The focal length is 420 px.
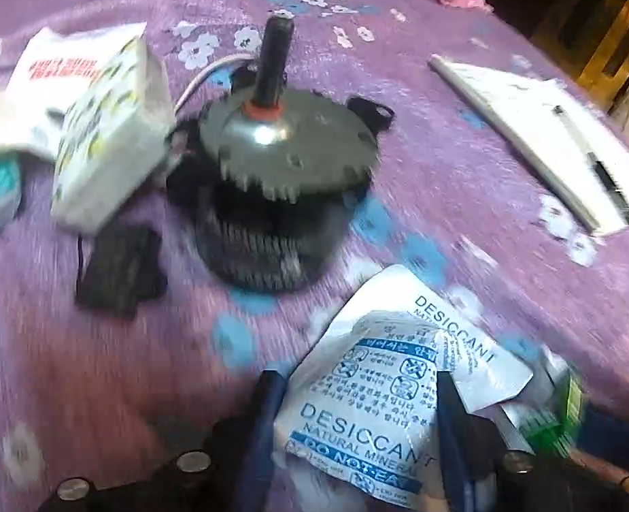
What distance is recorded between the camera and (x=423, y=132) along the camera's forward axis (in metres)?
0.218

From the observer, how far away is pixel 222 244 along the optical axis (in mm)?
125

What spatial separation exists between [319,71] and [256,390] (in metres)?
0.198

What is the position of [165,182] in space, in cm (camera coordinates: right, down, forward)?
(-5.5, -2.7, 14.7)

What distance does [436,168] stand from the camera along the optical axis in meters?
0.200

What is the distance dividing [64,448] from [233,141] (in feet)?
0.318

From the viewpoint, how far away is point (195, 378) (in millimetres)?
114

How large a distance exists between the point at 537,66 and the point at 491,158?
0.870 ft

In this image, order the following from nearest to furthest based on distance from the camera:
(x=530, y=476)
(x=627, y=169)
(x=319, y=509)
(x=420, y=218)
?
(x=530, y=476) < (x=319, y=509) < (x=420, y=218) < (x=627, y=169)

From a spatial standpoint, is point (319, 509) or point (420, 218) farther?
point (420, 218)

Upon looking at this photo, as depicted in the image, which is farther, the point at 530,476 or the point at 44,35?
the point at 44,35

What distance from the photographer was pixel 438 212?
0.181m

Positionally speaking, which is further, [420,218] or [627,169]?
[627,169]

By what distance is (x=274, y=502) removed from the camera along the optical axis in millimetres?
97

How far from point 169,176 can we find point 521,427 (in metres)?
0.147

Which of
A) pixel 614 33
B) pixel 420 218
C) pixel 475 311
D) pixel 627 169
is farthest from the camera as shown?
pixel 614 33

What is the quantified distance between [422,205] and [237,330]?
100 mm

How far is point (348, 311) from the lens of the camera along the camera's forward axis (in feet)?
0.448

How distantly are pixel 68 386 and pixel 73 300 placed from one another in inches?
1.13

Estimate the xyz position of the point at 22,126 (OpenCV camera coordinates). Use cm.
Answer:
(-12.2, -5.4, 13.8)

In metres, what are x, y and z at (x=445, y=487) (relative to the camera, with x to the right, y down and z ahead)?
(0.029, 0.053, 0.082)

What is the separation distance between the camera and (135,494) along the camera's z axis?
0.069m

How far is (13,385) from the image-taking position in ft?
0.321
